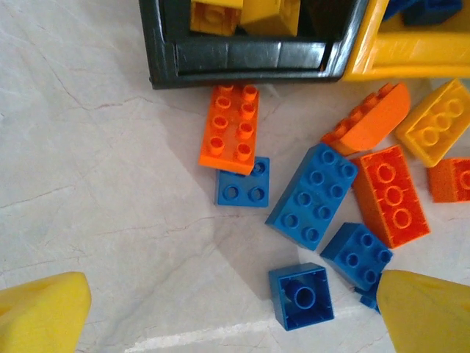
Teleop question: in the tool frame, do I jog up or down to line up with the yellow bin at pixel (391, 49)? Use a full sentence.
In the gripper's frame, pointing straight at the yellow bin at pixel (391, 49) requires the gripper to move up.
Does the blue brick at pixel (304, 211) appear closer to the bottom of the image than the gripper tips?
No.
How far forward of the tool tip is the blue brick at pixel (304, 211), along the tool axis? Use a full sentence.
The along-axis distance from the fingertips to the blue brick at pixel (304, 211) works out to 86mm.
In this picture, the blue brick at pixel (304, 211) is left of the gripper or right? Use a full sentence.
To reach the blue brick at pixel (304, 211), the hand has to go right.
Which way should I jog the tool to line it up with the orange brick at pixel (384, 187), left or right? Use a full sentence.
Horizontally, the orange brick at pixel (384, 187) is offset from the gripper to the right.
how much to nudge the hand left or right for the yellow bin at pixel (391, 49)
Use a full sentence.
The side offset from the fingertips to the yellow bin at pixel (391, 49) works out to 100mm to the right.
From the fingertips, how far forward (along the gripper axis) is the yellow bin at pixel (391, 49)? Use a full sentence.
The yellow bin at pixel (391, 49) lies ahead of the gripper tips, along the gripper axis, by 127mm.
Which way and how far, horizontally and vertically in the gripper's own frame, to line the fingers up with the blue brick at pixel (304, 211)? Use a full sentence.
In the gripper frame, pointing the fingers straight at the blue brick at pixel (304, 211) calls for a shift of 46mm to the right and 26mm down.
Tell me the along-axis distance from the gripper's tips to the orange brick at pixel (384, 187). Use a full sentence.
The forward distance from the fingertips along the tool axis to the orange brick at pixel (384, 187) is 102mm.
